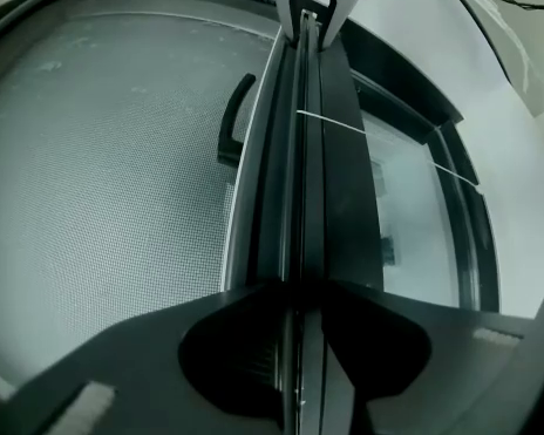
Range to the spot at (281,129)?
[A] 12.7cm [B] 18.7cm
[A] 12.7cm
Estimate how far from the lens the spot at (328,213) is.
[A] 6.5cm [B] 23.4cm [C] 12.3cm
[C] 12.3cm
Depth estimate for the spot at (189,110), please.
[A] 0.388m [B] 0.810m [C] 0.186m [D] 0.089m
[C] 0.186m
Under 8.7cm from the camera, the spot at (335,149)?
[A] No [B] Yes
[A] No
